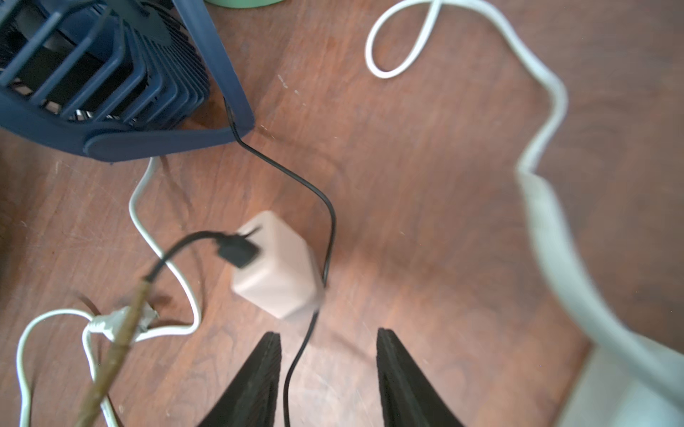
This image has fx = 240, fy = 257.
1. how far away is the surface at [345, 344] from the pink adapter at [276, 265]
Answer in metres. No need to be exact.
0.08 m
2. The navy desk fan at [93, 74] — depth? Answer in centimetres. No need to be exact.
11 cm
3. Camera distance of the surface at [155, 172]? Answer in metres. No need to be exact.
0.20 m
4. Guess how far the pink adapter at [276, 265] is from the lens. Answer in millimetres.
106 mm
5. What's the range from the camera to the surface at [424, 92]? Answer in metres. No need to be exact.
0.15 m
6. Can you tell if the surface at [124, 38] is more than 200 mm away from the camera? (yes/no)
no
